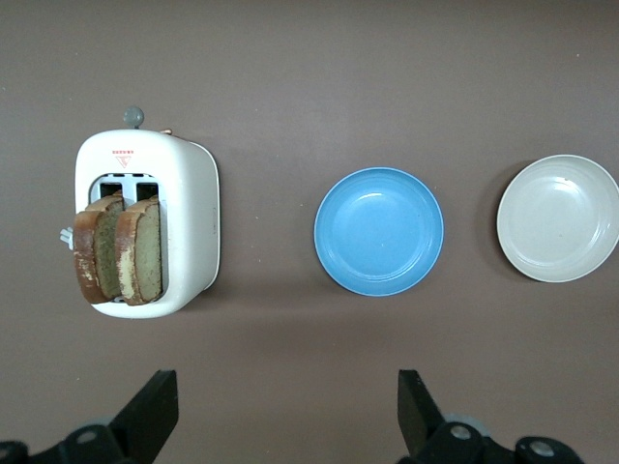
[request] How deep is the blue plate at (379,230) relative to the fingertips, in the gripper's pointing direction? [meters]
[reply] Around 0.433 m.
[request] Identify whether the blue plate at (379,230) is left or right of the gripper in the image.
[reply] Right.
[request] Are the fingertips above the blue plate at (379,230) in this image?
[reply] No.
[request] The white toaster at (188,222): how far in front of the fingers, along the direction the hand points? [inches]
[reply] Around 11.1 in.
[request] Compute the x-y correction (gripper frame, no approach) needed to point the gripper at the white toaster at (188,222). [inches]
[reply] Left: 5.4 in / up: 2.1 in.
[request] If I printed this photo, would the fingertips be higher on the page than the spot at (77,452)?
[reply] Yes.
